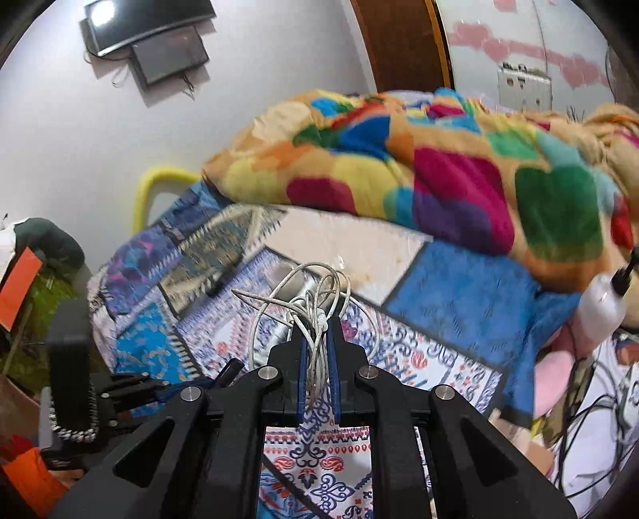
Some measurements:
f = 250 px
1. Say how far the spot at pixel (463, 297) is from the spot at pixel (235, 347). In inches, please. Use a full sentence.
The distance from the spot at pixel (463, 297) to the spot at pixel (235, 347) is 9.3 in.
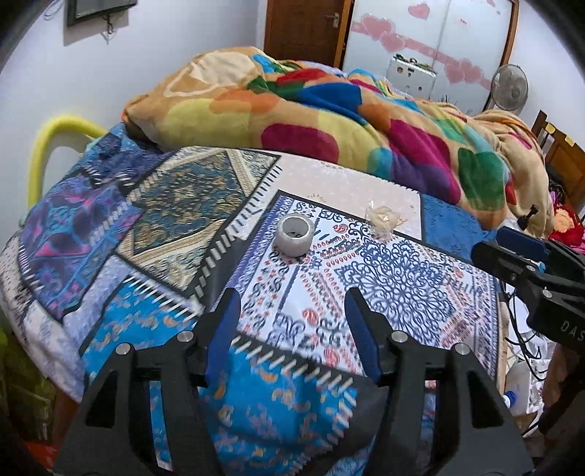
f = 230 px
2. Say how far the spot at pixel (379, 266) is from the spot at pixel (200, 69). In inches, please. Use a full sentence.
The distance from the spot at pixel (379, 266) to the spot at pixel (200, 69) is 24.4 in.
